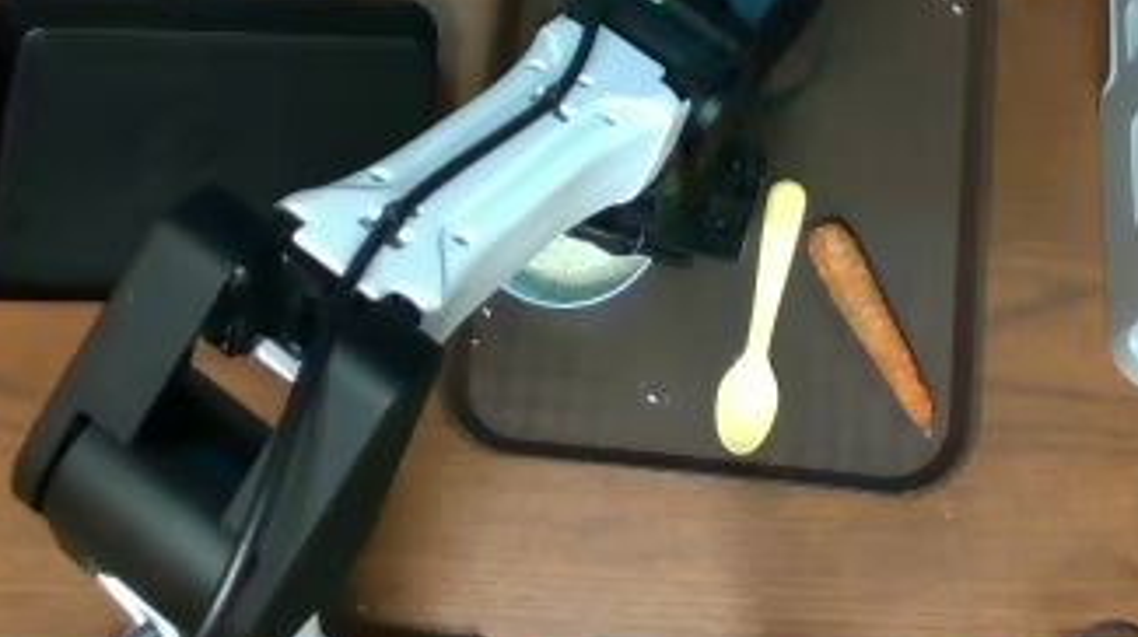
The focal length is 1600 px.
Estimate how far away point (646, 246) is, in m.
0.80
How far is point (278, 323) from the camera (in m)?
0.49
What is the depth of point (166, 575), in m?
0.46
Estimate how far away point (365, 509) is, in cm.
48.7
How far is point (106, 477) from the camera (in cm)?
47.0
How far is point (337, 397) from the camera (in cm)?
44.7
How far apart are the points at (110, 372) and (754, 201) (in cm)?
38.6
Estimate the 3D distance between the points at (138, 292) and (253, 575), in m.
0.09
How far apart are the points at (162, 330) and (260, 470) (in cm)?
5.0
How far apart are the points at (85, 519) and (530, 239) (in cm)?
16.5
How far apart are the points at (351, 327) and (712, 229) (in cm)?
35.4
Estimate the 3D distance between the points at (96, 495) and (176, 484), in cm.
2.5
